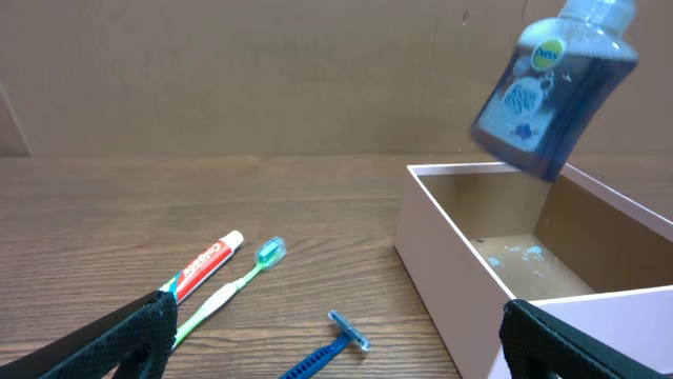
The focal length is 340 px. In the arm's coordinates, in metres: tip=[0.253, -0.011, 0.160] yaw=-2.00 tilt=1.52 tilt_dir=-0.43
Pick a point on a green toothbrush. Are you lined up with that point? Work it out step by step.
Green toothbrush: pixel (269, 253)
Where the gripper would land if lowered vertically: below the image
Error right in the image ~ -0.063 m
Error up in the image ~ 0.209 m
Image right, in the arm's axes = (cos(yaw), sin(yaw)) = (cos(-2.00), sin(-2.00)) = (-0.416, -0.909)
Image up, in the arm's axes = (-sin(yaw), cos(yaw)) = (0.909, -0.416)
Move = error right * image right + error up * image up = -0.063 * (-0.416, -0.909) + 0.209 * (0.909, -0.416) = (0.216, -0.030) m
Target = tip + move = (0.253, -0.011) + (0.216, -0.030) = (0.469, -0.041) m
Length of the move = sqrt(0.216**2 + (-0.030)**2) = 0.218 m
Lined up (within 0.02 m)? 0.218 >= 0.02, so no
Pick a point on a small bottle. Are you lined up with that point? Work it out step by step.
Small bottle: pixel (573, 59)
Where the gripper would land if lowered vertically: below the image
Error right in the image ~ 0.152 m
Error up in the image ~ 0.168 m
Image right, in the arm's axes = (cos(yaw), sin(yaw)) = (cos(-2.00), sin(-2.00)) = (-0.416, -0.909)
Image up, in the arm's axes = (-sin(yaw), cos(yaw)) = (0.909, -0.416)
Move = error right * image right + error up * image up = 0.152 * (-0.416, -0.909) + 0.168 * (0.909, -0.416) = (0.089, -0.208) m
Target = tip + move = (0.253, -0.011) + (0.089, -0.208) = (0.342, -0.219) m
Length of the move = sqrt(0.089**2 + (-0.208)**2) = 0.226 m
Lined up (within 0.02 m)? 0.226 >= 0.02, so no
